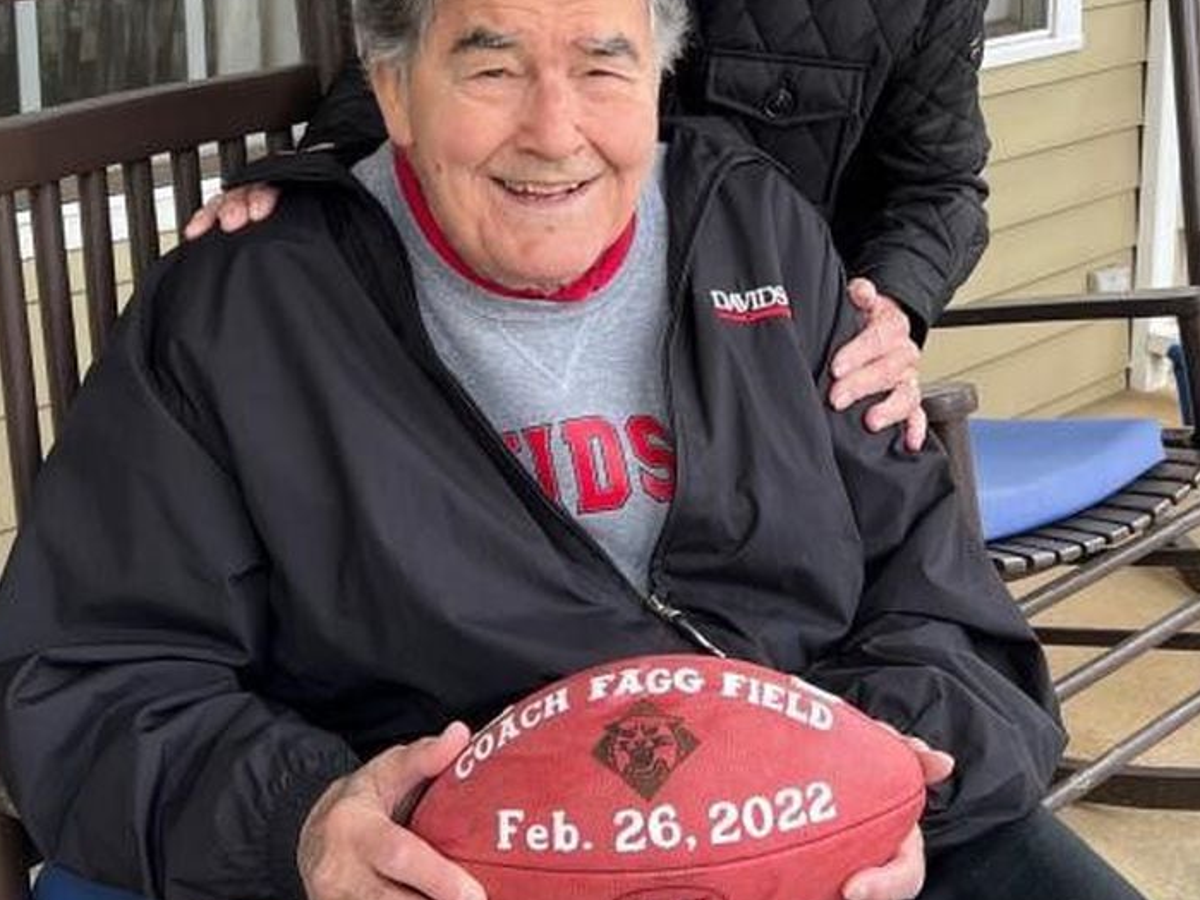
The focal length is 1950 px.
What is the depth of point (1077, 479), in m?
2.488
